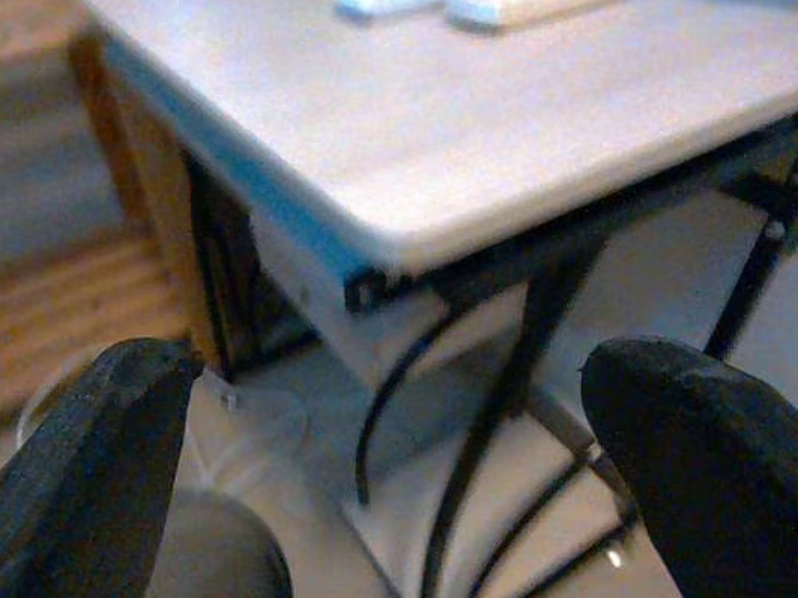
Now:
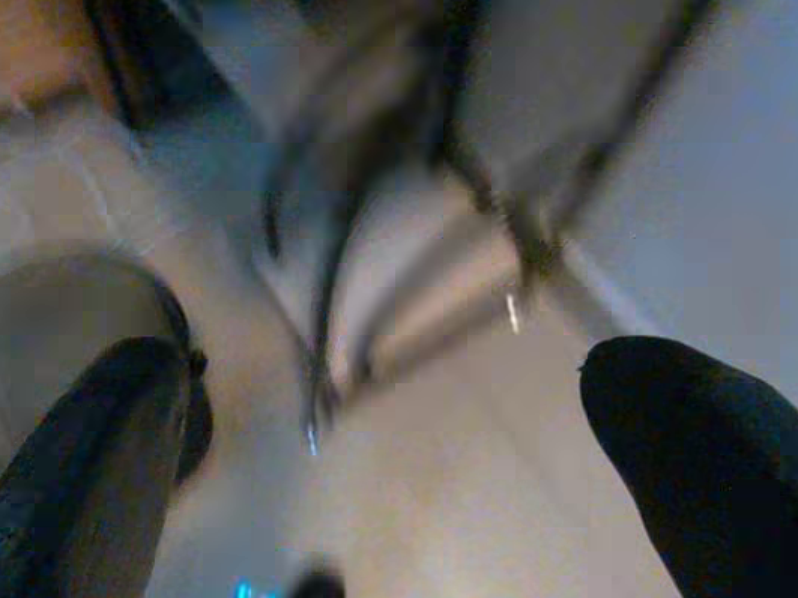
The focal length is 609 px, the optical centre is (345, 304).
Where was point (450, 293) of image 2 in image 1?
[547, 542]
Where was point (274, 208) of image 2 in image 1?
[366, 456]
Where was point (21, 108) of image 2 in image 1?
hidden
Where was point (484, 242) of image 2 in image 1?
[580, 490]
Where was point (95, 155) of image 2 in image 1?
[195, 409]
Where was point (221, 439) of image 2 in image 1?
out of view
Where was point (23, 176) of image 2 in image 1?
hidden
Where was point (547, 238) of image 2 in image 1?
hidden
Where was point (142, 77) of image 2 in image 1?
[244, 340]
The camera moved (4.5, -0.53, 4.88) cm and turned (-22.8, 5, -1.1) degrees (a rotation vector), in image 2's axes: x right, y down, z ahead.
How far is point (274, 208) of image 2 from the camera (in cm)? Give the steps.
Match in image 1: (366, 456)
Lens distortion: small
With the camera's turn undone = (366, 456) rotated by (22.8, -5, 1.1) degrees = (312, 210)
Parallax in x = 312 - 274 = 38 px
Pixels from centre = 312 - 345 = -33 px
Depth = (focal length * move right - pixels from centre * move ahead) / parallax = (609 * 4.5 - (-33) * 4.88) / 38 = (2740.5 - (-161.04)) / 38 = 2901.54 / 38 = 76.4 cm
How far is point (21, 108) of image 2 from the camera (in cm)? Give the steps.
Match in image 1: hidden, so can't triangulate
Depth by eye: about 91.6 cm
